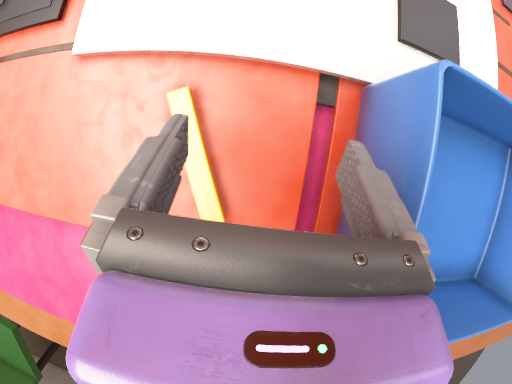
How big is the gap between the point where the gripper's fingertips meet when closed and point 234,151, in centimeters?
9.0

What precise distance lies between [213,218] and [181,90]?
12.0 cm

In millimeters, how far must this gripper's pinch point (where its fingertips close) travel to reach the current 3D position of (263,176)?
92

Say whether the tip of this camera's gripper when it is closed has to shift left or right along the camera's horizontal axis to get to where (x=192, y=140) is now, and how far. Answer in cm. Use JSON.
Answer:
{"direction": "left", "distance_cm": 6.3}

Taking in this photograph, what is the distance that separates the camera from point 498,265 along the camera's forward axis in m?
0.242

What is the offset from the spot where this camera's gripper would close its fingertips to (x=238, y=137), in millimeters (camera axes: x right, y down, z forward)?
(-23, -23, 82)

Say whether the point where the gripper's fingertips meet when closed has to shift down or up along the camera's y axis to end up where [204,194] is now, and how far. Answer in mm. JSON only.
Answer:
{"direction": "down", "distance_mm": 30}

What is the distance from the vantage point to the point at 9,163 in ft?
0.732

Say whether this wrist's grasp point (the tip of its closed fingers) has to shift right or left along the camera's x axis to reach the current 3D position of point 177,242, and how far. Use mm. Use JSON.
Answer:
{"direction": "left", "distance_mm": 26}

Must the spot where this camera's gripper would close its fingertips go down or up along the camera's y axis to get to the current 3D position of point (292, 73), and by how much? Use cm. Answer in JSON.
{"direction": "up", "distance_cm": 8.4}

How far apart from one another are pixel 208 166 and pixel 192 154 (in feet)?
0.059

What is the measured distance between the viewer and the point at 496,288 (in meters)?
0.235

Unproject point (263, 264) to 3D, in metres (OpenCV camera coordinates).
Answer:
(0.002, 0.018, 0.060)

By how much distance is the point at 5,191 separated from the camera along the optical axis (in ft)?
0.756

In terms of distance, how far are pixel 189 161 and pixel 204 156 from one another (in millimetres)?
14

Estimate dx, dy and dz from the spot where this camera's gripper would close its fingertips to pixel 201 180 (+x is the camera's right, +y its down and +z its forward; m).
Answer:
(-0.056, 0.017, 0.076)

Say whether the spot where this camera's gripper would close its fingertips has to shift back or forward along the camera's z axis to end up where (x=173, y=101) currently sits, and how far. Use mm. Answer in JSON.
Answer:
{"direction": "forward", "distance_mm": 59}

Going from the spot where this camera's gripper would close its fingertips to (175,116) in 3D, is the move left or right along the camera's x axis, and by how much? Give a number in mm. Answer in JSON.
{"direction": "left", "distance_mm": 51}

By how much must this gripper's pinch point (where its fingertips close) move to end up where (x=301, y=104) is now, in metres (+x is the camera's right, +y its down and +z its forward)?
(0.036, -0.055, 0.078)

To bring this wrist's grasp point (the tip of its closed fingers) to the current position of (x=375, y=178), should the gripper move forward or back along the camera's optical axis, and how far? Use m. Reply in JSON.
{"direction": "back", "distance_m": 0.035}
